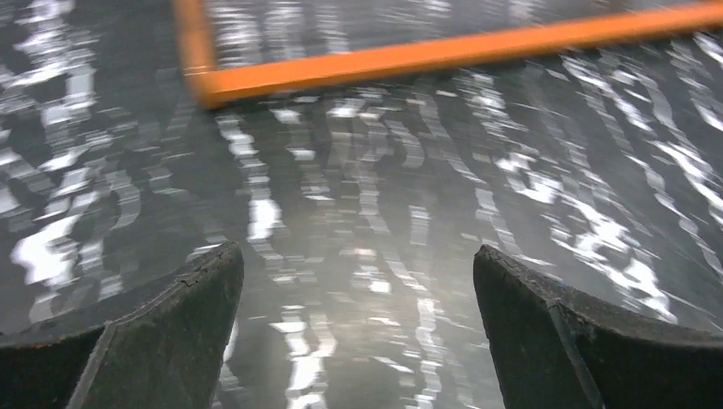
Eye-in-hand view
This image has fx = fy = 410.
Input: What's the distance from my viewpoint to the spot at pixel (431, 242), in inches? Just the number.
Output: 10.3
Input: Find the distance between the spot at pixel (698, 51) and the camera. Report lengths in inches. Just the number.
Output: 14.4
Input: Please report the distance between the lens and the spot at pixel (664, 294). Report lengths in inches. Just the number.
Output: 10.2
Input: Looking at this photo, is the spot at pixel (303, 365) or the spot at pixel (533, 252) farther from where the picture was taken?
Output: spot at pixel (533, 252)
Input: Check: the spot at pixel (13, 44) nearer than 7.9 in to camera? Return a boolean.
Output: false
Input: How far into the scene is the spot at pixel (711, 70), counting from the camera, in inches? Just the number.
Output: 14.0
